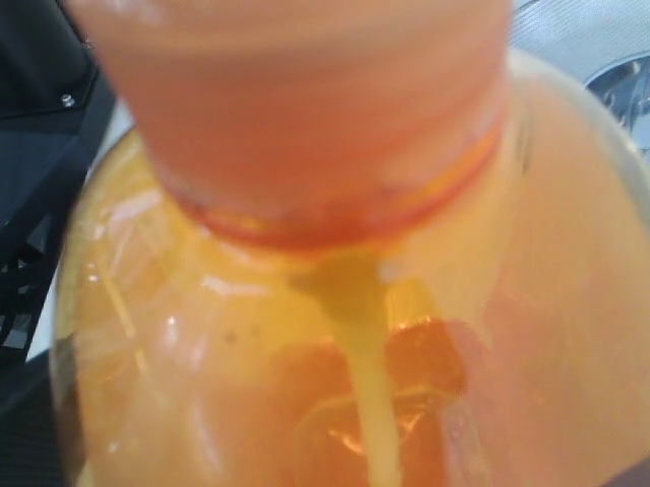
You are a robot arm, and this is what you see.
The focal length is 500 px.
From this vantage point, how far off is the point at (349, 92)? 31.0 centimetres
Of the two, the point at (79, 41) and the point at (46, 255), which one is farther back? The point at (79, 41)
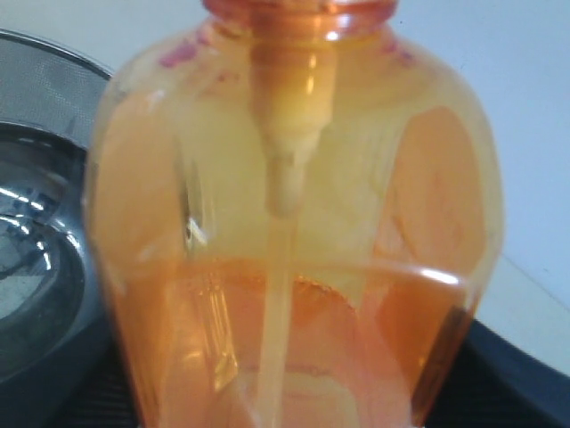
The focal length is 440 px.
From this vantage point, how far off is the point at (54, 185)? 23.4 centimetres
Of the two, the point at (518, 267) and the point at (69, 251), which one is farther back? The point at (518, 267)
